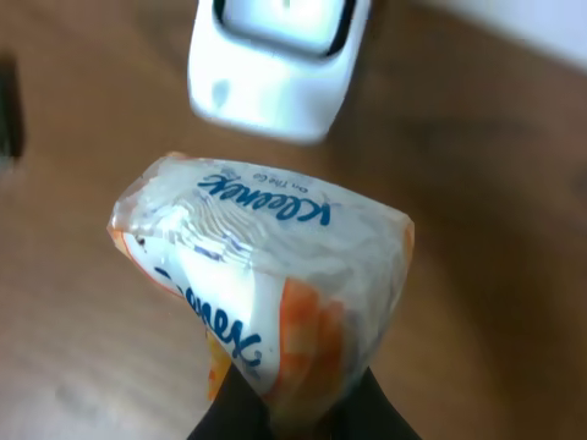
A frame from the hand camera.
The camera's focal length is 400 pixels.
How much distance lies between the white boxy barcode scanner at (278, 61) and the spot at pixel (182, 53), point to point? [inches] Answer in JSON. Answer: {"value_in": 4.0}
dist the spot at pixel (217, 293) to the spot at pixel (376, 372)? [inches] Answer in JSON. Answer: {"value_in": 8.7}
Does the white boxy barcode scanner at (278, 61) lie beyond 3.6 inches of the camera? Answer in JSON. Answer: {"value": true}
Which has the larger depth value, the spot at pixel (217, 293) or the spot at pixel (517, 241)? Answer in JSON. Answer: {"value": "spot at pixel (517, 241)"}
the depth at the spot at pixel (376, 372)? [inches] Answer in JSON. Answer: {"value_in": 10.4}
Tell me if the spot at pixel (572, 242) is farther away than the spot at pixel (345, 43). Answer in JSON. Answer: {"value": true}
